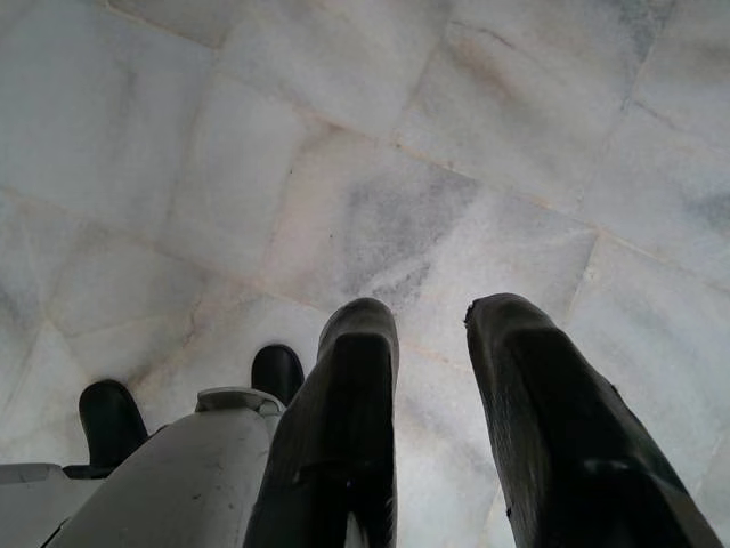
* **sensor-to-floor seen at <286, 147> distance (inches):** 24
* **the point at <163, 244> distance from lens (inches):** 24
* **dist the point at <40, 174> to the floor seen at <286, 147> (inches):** 13
